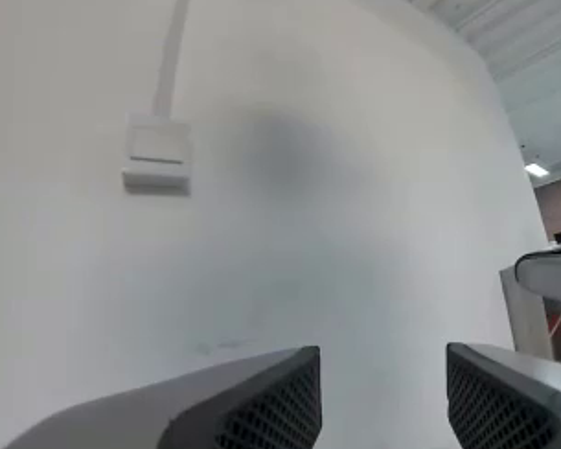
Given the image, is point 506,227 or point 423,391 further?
point 506,227

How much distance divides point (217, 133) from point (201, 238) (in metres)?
0.172

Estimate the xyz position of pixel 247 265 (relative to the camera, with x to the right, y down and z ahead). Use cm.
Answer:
(-5.0, 6.1, 43.0)

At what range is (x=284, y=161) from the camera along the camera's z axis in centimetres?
50.2

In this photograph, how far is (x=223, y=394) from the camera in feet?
0.203

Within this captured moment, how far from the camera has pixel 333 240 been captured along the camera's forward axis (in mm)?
505

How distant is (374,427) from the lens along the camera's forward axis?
0.431 metres

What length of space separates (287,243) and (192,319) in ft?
0.599

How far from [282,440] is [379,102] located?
0.779 m

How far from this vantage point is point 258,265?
0.437 m

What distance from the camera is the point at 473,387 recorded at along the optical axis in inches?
2.49

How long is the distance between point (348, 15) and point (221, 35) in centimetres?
48.5

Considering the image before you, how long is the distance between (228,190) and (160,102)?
6.96 inches

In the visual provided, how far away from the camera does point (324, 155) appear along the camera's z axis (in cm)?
54.7

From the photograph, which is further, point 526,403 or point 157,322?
point 157,322

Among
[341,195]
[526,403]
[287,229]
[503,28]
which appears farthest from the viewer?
[503,28]

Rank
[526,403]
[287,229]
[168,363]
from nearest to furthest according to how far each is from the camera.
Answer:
[526,403]
[168,363]
[287,229]

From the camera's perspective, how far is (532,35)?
1.219m

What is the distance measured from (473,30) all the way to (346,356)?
6.985 ft

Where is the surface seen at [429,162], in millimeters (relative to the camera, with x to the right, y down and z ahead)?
(433, -188, 730)

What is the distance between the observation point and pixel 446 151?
797 mm

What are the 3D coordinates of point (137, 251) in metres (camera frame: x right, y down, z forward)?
(-0.188, 0.035, 0.374)
